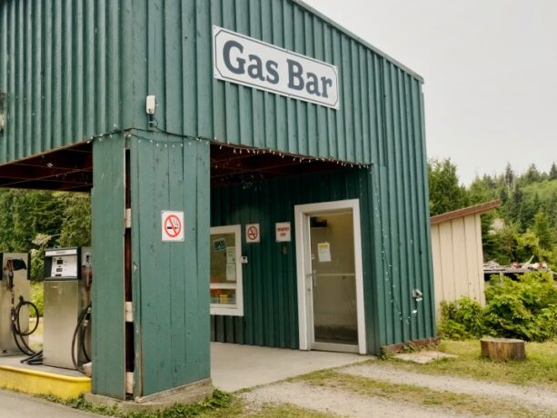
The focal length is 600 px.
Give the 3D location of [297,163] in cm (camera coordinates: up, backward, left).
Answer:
(65, -842, -26)

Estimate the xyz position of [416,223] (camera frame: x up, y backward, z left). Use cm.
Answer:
(-22, -950, -210)

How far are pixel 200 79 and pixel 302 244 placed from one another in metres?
3.72

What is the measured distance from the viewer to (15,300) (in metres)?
7.52

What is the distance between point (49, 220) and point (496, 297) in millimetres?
37122

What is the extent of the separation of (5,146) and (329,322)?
5628mm

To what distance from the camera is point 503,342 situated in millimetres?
8312

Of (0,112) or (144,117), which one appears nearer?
(144,117)

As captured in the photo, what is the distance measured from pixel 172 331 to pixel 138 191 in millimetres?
1357

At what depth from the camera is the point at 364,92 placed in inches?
344

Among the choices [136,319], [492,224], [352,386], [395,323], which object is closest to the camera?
[136,319]

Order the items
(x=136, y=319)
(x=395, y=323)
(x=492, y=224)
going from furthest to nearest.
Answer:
1. (x=492, y=224)
2. (x=395, y=323)
3. (x=136, y=319)

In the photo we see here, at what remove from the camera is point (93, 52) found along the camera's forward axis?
5.88m

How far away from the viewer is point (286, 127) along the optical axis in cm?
724

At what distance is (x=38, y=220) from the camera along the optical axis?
42397mm

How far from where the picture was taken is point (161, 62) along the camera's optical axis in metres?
5.72

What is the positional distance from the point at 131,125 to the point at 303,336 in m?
4.83

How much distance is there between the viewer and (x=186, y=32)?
6.01 m

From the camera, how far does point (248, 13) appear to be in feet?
22.5

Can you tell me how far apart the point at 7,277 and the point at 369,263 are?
194 inches

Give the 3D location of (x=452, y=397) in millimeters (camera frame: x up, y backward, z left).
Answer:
(-1886, -6303, -1728)

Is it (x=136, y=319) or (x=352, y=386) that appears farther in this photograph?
(x=352, y=386)
